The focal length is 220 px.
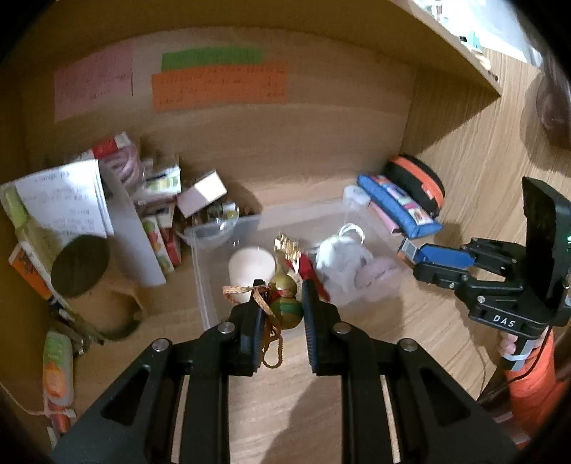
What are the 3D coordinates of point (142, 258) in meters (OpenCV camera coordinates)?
(-0.188, 0.036, 0.245)

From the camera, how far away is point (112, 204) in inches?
7.11

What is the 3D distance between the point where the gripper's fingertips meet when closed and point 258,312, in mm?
42

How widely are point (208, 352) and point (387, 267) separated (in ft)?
0.767

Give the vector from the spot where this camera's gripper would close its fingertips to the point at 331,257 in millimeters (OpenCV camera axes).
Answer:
(63, 1, 162)

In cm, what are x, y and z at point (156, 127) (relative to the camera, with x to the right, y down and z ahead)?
(-19.1, -15.4, 25.9)

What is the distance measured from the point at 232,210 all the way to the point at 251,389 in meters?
0.252

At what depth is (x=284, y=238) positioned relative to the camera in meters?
0.268

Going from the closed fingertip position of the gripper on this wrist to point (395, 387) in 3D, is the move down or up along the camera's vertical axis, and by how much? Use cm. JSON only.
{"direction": "down", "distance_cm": 1.7}

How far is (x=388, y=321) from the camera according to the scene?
0.875 feet

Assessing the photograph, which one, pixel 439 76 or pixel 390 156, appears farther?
pixel 390 156

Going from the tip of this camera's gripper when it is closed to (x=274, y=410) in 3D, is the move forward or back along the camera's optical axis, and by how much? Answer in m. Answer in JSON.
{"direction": "forward", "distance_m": 0.046}

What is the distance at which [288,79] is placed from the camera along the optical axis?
0.291 meters

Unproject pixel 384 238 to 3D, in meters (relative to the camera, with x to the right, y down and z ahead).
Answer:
(0.194, 0.014, 0.402)

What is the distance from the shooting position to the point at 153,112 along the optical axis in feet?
0.794

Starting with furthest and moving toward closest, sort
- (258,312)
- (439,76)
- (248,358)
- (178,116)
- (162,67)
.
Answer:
1. (439,76)
2. (178,116)
3. (162,67)
4. (258,312)
5. (248,358)

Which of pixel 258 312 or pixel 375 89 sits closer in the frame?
pixel 258 312

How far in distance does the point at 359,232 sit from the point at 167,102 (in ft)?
1.175

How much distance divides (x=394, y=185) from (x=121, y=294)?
0.522 meters

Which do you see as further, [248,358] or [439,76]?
[439,76]

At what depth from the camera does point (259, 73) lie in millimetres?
269

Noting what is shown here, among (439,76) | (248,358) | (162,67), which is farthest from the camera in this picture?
(439,76)

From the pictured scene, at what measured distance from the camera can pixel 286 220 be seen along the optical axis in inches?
12.75

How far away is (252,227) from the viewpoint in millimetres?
309

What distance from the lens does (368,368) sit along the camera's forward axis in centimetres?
5.5

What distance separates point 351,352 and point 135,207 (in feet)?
0.843

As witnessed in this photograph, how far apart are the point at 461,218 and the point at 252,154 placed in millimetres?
441
